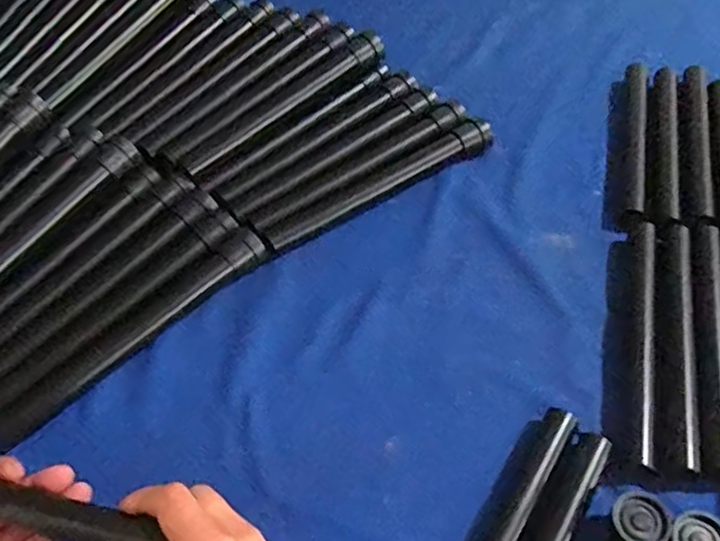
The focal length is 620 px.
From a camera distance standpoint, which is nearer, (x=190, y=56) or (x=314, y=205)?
(x=314, y=205)

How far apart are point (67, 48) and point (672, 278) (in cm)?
62.5

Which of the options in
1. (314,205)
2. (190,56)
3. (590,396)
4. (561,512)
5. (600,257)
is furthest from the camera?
(190,56)

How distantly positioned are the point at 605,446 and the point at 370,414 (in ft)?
0.57

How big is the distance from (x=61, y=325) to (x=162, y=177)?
16.4 cm

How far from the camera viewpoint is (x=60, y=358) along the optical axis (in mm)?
501

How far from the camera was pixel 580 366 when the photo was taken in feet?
1.56

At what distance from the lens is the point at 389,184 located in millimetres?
604

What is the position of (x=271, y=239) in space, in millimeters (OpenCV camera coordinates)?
(-80, -28, 568)

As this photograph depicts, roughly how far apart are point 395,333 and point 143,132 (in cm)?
32.2

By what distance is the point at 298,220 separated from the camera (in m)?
0.58

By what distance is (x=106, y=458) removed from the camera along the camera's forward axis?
456 millimetres

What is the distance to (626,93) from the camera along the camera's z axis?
647 millimetres

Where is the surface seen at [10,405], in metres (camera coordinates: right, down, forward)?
(-0.267, 0.103, 0.487)

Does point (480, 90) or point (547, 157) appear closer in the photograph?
point (547, 157)

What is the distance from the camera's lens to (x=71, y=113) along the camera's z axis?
0.62 metres

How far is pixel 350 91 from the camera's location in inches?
26.14

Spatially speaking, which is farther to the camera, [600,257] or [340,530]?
[600,257]

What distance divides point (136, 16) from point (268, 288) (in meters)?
0.37

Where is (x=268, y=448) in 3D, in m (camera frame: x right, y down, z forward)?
(-0.068, 0.132, 0.462)

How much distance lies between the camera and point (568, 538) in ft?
1.29

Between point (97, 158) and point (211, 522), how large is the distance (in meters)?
0.38

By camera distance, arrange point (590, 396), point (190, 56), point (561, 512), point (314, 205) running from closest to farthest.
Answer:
point (561, 512), point (590, 396), point (314, 205), point (190, 56)
